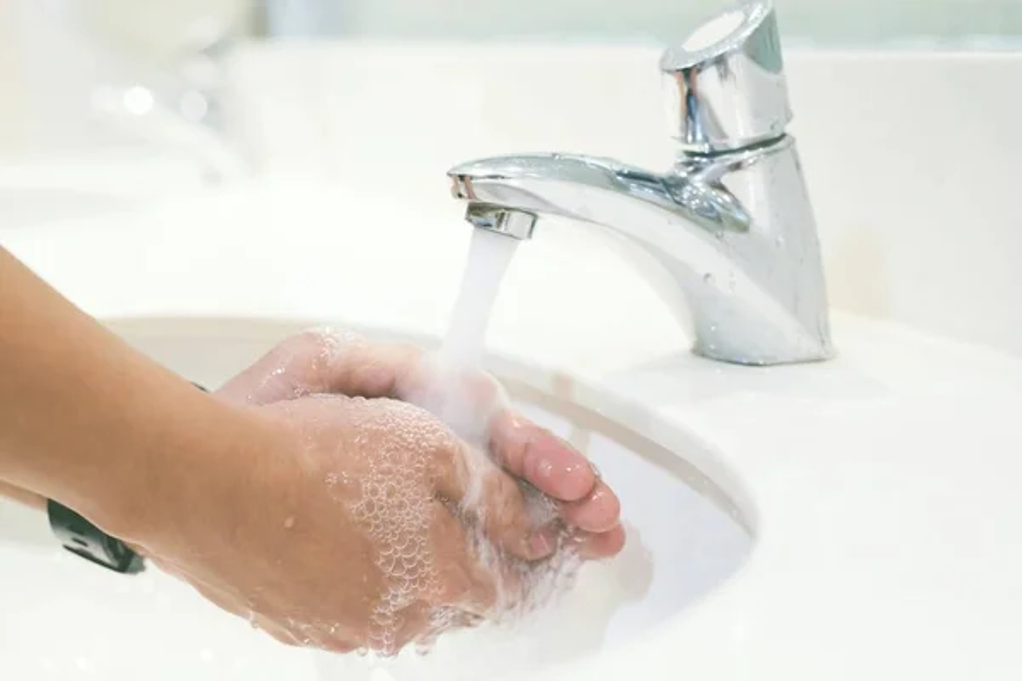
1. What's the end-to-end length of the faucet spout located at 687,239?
0.139 meters.
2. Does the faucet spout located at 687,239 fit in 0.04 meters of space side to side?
Nope.
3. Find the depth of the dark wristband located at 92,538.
0.603 meters.
